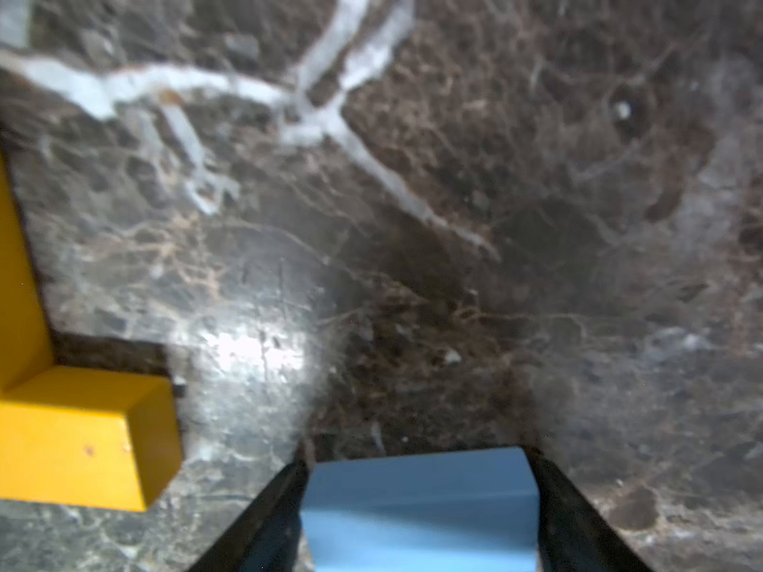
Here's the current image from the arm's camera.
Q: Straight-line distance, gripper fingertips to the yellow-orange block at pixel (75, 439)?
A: I estimate 3.2 in.
